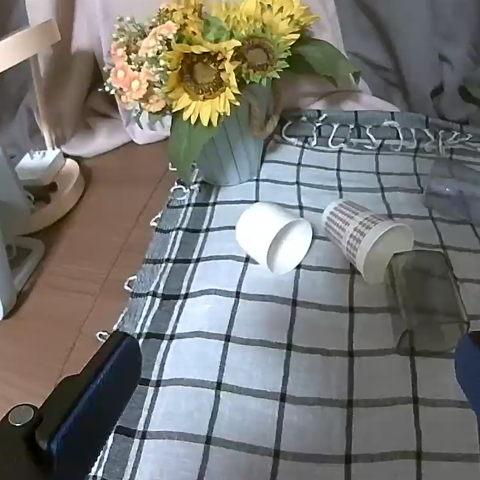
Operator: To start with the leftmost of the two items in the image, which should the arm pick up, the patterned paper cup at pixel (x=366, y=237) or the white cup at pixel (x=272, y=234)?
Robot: the white cup
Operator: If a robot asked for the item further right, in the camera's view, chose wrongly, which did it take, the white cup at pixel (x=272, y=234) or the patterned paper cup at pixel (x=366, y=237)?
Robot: the white cup
